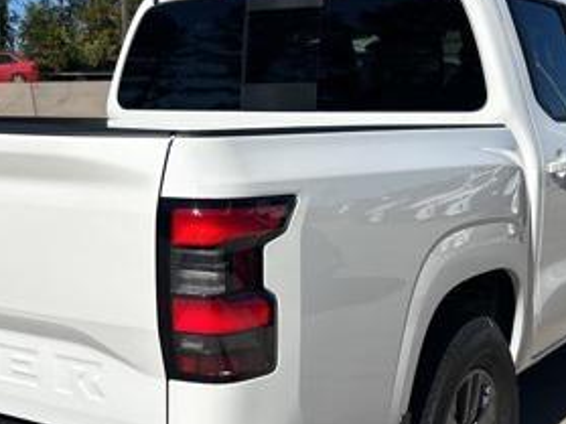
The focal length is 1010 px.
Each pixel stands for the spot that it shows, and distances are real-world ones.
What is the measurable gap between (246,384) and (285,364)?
117mm

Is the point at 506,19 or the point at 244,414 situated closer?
the point at 244,414

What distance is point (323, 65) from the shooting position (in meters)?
3.84

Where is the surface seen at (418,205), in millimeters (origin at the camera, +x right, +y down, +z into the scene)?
(346, -14, 2615)

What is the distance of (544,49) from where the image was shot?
3962mm

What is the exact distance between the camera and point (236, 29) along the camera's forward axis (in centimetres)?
404

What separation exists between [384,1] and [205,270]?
2.00 meters

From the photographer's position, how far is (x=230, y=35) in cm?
405

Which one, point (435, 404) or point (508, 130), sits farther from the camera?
point (508, 130)

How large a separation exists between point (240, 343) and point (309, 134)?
548 mm

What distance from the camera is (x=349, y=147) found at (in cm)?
243

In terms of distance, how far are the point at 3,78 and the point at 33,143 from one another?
37784 mm

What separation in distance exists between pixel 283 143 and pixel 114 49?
152ft

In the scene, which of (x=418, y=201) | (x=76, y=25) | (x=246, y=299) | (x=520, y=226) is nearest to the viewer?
(x=246, y=299)

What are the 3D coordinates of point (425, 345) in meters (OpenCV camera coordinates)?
(0.40, 0.38, 2.88)

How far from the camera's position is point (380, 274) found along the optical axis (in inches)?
96.0

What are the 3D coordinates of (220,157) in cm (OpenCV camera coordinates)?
(-13, -11, 205)

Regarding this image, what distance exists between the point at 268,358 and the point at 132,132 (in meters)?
0.55

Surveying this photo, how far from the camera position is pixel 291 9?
3942mm

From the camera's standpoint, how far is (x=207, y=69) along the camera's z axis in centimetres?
414

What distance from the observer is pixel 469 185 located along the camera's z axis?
2.90m

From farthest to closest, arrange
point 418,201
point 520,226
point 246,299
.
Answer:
1. point 520,226
2. point 418,201
3. point 246,299
